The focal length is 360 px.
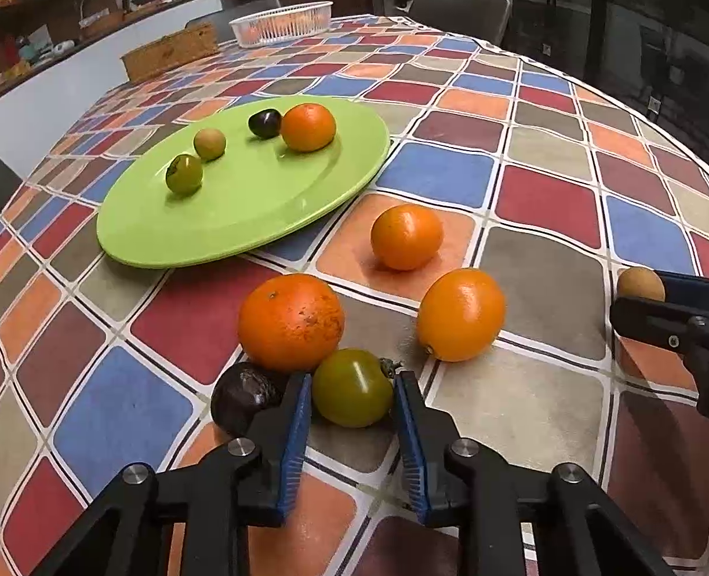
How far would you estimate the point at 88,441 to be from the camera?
121 mm

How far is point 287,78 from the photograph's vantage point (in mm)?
419

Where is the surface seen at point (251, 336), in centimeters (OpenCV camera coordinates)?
(-3.6, 1.7, 12.0)

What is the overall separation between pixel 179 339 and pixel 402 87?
1.109ft

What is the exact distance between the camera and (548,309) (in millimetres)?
146

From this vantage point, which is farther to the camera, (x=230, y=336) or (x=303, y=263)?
(x=303, y=263)

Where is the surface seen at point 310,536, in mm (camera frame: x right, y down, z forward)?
(-15, 83, 97)

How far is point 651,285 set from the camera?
121 mm

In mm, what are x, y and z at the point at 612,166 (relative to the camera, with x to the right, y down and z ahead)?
(212, -100, 224)

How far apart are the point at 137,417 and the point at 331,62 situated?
1.689 feet

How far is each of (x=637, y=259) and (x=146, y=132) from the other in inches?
20.28

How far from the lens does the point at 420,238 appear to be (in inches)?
6.05

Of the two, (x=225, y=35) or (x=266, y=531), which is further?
(x=225, y=35)

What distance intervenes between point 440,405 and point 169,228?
0.191m

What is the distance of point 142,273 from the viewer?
191 mm

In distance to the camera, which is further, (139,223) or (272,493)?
(139,223)

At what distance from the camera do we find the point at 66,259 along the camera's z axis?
215 mm

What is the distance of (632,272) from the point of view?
0.425ft

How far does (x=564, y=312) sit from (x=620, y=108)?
369mm

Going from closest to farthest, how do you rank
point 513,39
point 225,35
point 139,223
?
point 139,223 → point 225,35 → point 513,39

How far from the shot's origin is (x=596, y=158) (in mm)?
232

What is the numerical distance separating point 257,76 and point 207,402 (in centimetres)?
49.7

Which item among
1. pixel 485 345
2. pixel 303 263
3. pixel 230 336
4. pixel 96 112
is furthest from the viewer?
pixel 96 112
